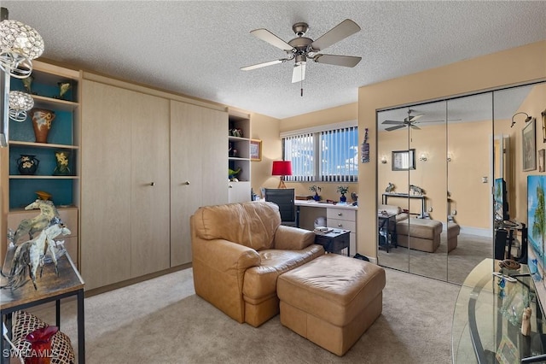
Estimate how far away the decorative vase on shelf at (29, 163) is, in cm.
244.5
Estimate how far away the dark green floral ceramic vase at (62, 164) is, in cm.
264.6
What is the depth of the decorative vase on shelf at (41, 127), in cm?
248.6
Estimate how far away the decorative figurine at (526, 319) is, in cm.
128.2
